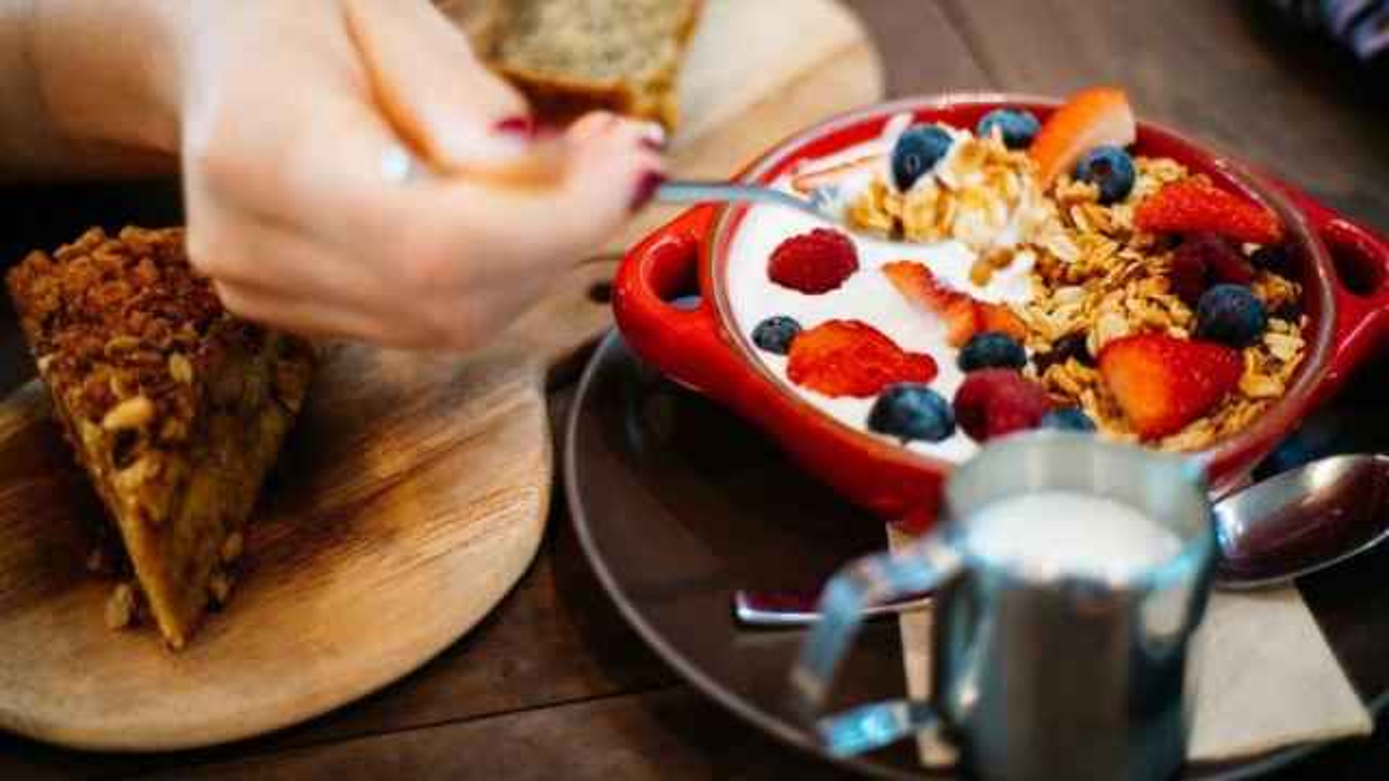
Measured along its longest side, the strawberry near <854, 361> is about 1.4 inches.
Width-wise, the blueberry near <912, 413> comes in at 0.7 inches.
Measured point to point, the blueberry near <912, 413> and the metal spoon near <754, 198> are 2.5 inches apart.
